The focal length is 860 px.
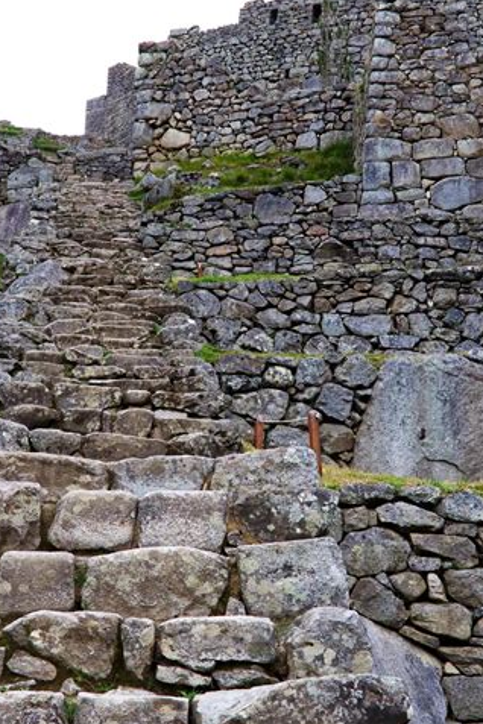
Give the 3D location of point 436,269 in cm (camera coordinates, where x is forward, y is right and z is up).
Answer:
(1043, 237, 112)

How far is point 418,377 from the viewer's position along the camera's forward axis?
328 inches

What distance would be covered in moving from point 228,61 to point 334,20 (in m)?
2.76

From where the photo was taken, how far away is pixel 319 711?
9.16 feet

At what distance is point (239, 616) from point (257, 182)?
11.7 metres

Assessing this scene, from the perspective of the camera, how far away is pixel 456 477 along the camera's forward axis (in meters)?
7.96

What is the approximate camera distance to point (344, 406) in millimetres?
8363

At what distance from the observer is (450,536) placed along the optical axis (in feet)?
20.1

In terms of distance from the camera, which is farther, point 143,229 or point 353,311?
point 143,229

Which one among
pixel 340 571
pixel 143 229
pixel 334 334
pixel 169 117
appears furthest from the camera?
pixel 169 117

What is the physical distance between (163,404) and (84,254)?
556 centimetres

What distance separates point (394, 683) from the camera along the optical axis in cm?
292

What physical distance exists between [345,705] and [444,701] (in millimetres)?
3373

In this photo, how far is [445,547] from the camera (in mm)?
6101

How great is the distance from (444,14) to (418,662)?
11.6 meters

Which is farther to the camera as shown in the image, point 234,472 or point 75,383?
point 75,383

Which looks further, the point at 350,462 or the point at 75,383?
the point at 350,462

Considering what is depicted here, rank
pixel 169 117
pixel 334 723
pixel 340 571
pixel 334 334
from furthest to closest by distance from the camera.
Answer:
1. pixel 169 117
2. pixel 334 334
3. pixel 340 571
4. pixel 334 723

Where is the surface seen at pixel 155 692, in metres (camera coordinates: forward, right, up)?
(3.14, -0.31, -1.21)

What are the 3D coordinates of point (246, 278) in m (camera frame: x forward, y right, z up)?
(10.58, 0.07, 1.02)

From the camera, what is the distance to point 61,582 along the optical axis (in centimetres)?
354

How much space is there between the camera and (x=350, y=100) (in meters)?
15.6

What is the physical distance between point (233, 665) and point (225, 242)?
30.8 feet
